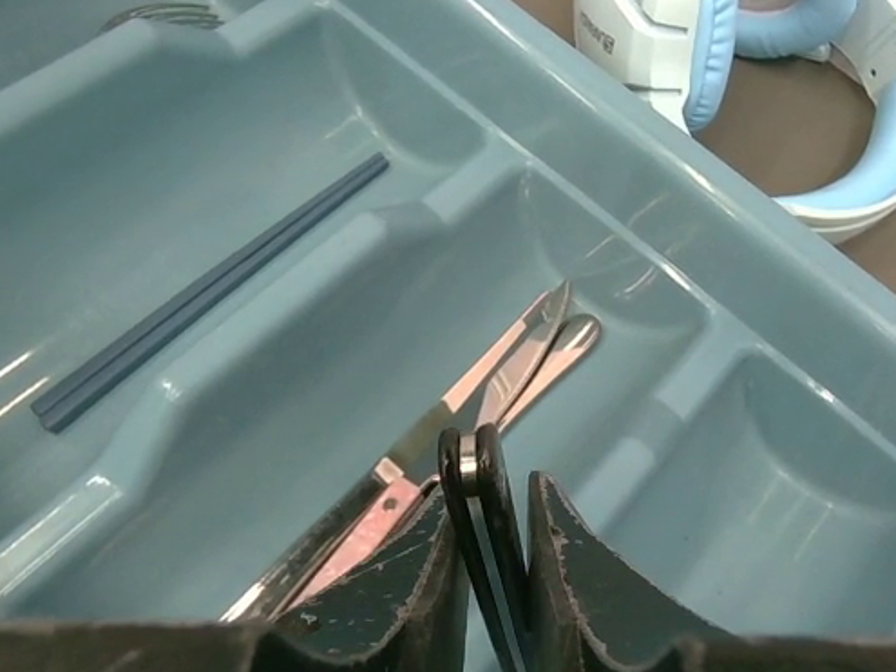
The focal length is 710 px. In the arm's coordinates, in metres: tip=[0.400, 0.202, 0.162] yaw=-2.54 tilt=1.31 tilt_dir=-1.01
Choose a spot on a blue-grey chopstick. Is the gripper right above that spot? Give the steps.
Blue-grey chopstick: pixel (85, 386)
Where the gripper would land: (446, 592)
Error right in the image ≈ -0.146 m
Error up in the image ≈ 0.075 m
Image right, in the arm's axes = (cos(yaw), sin(yaw)) = (cos(-2.54), sin(-2.54)) = (-0.824, -0.566)
Image up, in the arm's axes = (-sin(yaw), cos(yaw)) = (0.566, -0.824)
Move = error right × image right + error up × image up = -0.146 × (-0.824, -0.566) + 0.075 × (0.566, -0.824) = (0.163, 0.021) m
New position = tip + move = (0.400, 0.202) + (0.163, 0.021) = (0.563, 0.223) m
Distance to move = √(0.163² + 0.021²) = 0.164 m
Lined up (within 0.02 m)? 0.164 ≥ 0.02, so no
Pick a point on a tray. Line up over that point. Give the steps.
Tray: pixel (781, 442)
Where the gripper would land: (446, 592)
Error right in the image ≈ 0.142 m
Error up in the image ≈ 0.065 m
Image right, in the arm's axes = (cos(yaw), sin(yaw)) = (cos(-2.54), sin(-2.54)) = (-0.824, -0.566)
Image up, in the arm's axes = (-sin(yaw), cos(yaw)) = (0.566, -0.824)
Move = error right × image right + error up × image up = 0.142 × (-0.824, -0.566) + 0.065 × (0.566, -0.824) = (-0.080, -0.134) m
New position = tip + move = (0.400, 0.202) + (-0.080, -0.134) = (0.320, 0.068) m
Distance to move = √((-0.080)² + (-0.134)²) = 0.156 m
Lined up already (within 0.02 m)? 0.156 ≥ 0.02, so no
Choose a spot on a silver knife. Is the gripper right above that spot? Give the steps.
Silver knife: pixel (487, 383)
Where the gripper would land: (446, 592)
Error right in the image ≈ 0.014 m
Error up in the image ≈ 0.087 m
Image right, in the arm's axes = (cos(yaw), sin(yaw)) = (cos(-2.54), sin(-2.54)) = (-0.824, -0.566)
Image up, in the arm's axes = (-sin(yaw), cos(yaw)) = (0.566, -0.824)
Move = error right × image right + error up × image up = 0.014 × (-0.824, -0.566) + 0.087 × (0.566, -0.824) = (0.038, -0.080) m
New position = tip + move = (0.400, 0.202) + (0.038, -0.080) = (0.438, 0.122) m
Distance to move = √(0.038² + (-0.080)²) = 0.089 m
Lined up (within 0.02 m)? 0.089 ≥ 0.02, so no
